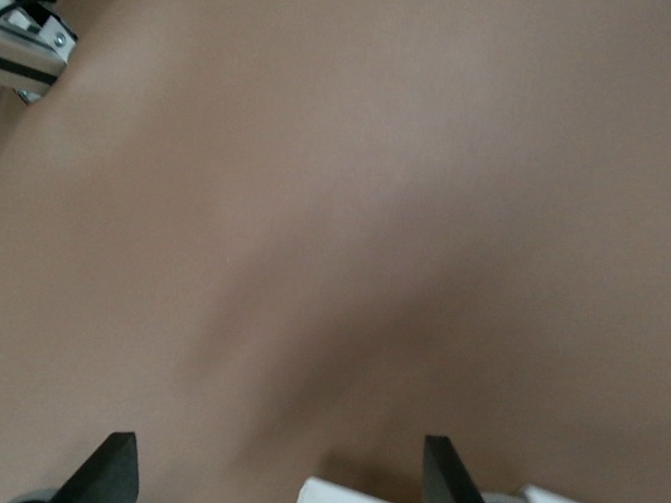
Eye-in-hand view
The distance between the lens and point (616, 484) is 0.421 meters.
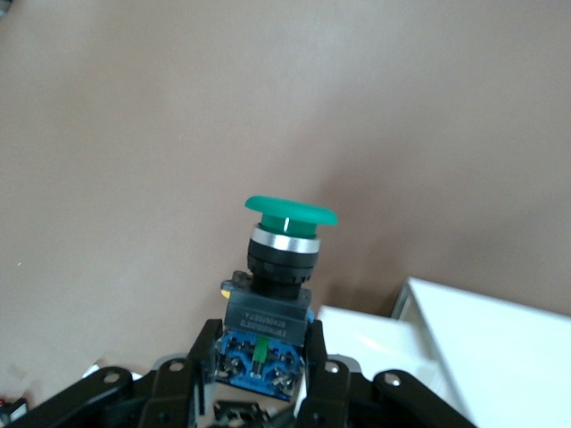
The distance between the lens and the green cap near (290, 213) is 0.139 meters.
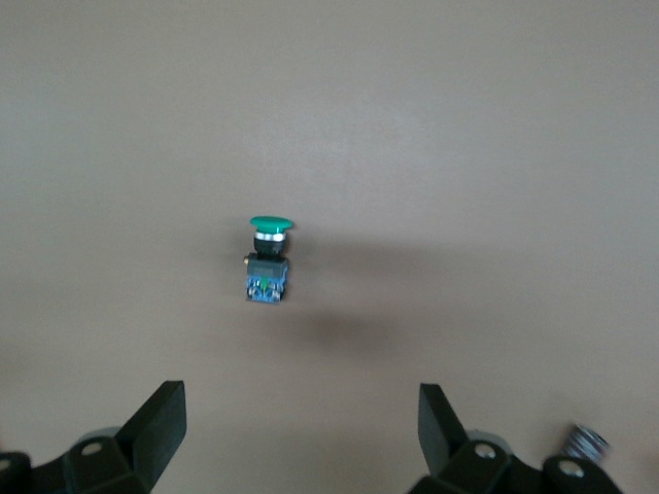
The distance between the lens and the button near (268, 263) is 0.366 meters.
